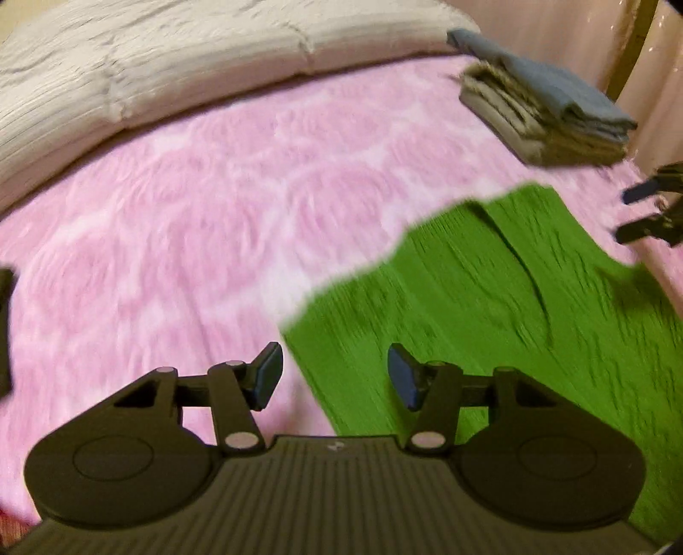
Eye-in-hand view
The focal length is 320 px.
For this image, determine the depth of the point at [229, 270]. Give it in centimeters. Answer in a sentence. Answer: The depth of the point at [229, 270] is 25 cm.
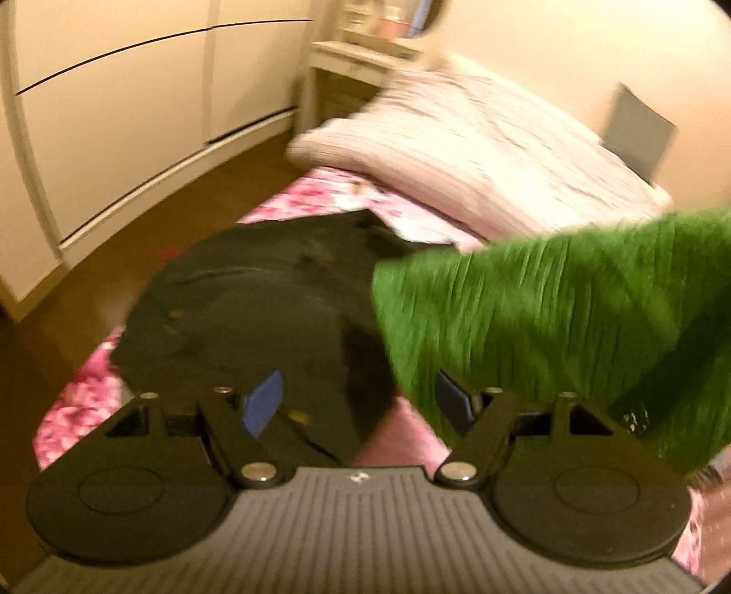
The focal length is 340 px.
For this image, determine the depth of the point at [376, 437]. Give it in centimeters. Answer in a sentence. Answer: The depth of the point at [376, 437] is 47 cm.
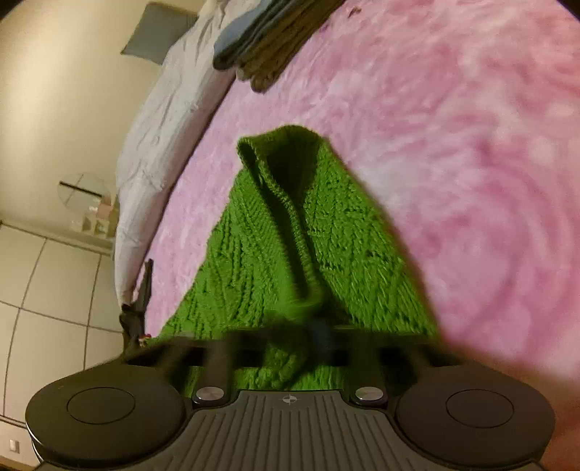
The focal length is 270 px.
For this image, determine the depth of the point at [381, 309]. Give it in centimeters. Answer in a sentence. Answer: The depth of the point at [381, 309] is 13 cm.
